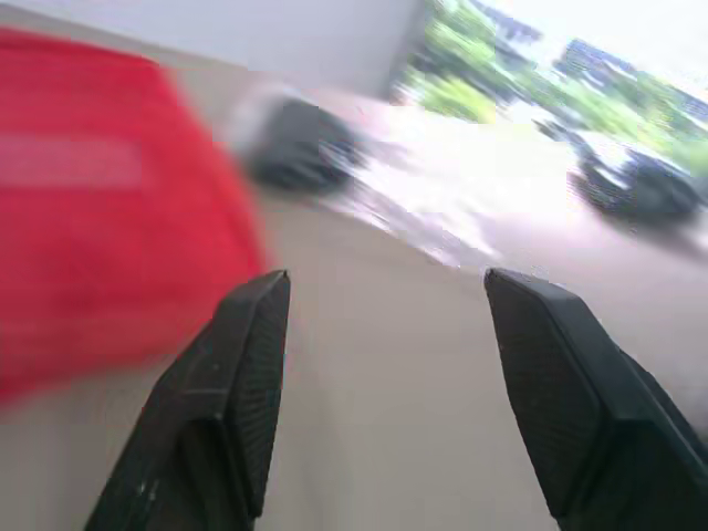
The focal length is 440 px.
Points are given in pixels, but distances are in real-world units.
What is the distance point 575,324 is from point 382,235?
27.4cm

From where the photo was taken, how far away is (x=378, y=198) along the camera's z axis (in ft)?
1.215

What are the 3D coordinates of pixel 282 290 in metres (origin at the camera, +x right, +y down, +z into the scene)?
(-0.016, 0.005, 0.096)

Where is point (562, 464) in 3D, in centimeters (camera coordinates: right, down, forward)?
(3.3, 3.1, 6.8)

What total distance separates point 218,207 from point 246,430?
8.97 inches

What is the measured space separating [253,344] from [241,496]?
0.075ft

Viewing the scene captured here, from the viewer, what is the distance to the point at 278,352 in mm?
87

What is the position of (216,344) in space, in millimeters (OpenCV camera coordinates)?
(-22, 12, 69)

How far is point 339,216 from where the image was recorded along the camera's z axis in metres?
0.337

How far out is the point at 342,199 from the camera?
355 millimetres

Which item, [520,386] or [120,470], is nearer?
[120,470]

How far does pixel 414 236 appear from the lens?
1.156 feet

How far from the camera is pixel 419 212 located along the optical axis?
14.95 inches

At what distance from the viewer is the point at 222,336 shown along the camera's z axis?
7.0 cm

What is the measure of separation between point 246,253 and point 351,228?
0.104 m

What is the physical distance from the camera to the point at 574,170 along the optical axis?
2.196ft

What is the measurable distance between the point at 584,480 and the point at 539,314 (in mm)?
26

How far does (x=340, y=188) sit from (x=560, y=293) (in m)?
0.286

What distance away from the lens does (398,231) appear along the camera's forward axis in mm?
350
